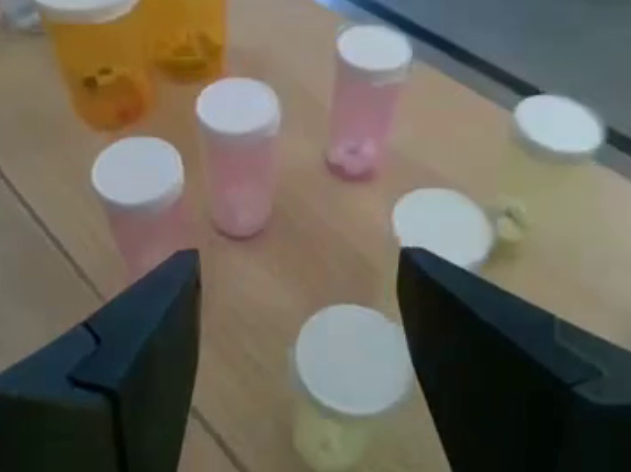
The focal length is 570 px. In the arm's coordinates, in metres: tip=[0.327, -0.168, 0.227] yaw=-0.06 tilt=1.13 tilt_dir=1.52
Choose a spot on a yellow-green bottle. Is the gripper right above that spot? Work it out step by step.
Yellow-green bottle: at (349, 374)
Going straight down, the gripper lands at: (303, 345)
Error right in the image ~ 0.010 m
Error up in the image ~ -0.007 m
Image right, in the arm's axes = (cos(yaw), sin(yaw)) = (cos(-0.06), sin(-0.06)) = (0.998, -0.060)
Image up, in the arm's axes = (-sin(yaw), cos(yaw)) = (0.060, 0.998)
Move = error right * image right + error up * image up = 0.010 * (0.998, -0.060) + (-0.007) * (0.060, 0.998) = (0.010, -0.008) m
Target = tip + move = (0.327, -0.168) + (0.010, -0.008) = (0.337, -0.176) m
Length of the move = sqrt(0.010**2 + (-0.008)**2) = 0.013 m
Lined up (within 0.02 m)? 0.013 < 0.02, so yes
